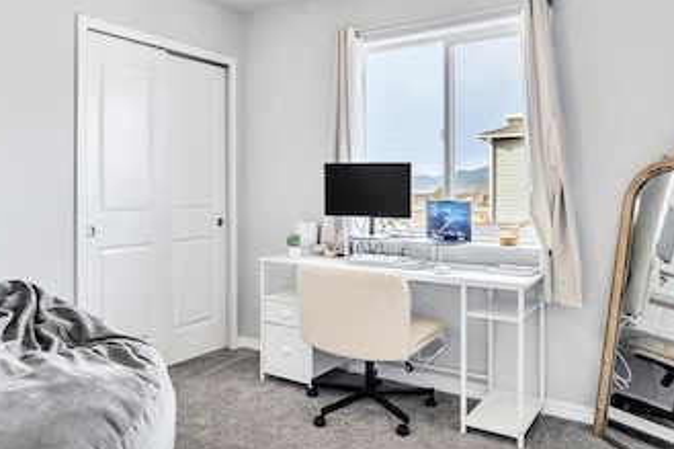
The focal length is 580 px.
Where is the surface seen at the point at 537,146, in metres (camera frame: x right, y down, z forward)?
(1.02, -0.41, 3.02)

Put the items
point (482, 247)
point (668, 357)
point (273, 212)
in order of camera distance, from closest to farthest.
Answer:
point (668, 357), point (482, 247), point (273, 212)

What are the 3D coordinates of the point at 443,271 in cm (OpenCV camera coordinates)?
(55, 24, 311)

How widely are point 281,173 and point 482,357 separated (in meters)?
1.80

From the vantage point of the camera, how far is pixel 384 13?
3634mm

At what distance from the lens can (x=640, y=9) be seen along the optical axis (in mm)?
2843

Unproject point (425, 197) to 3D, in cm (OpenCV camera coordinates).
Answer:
(54, -18, 365)

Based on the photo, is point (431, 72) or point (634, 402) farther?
point (431, 72)

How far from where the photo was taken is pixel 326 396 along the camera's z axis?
3.37 metres

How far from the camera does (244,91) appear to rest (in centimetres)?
423

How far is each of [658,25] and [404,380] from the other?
2.37 m

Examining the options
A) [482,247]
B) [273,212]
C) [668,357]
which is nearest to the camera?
[668,357]

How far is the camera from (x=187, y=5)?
3.77m

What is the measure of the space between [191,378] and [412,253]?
1575mm

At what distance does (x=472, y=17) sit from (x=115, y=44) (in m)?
2.11

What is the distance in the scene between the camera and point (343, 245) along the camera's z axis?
3725mm

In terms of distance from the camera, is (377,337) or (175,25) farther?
(175,25)

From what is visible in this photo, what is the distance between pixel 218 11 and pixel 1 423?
10.7 feet

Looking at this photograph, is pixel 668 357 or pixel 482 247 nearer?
pixel 668 357

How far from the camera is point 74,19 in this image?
10.1 feet

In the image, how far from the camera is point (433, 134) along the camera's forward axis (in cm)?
359

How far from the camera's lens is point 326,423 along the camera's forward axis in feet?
9.81

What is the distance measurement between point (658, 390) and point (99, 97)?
10.5ft
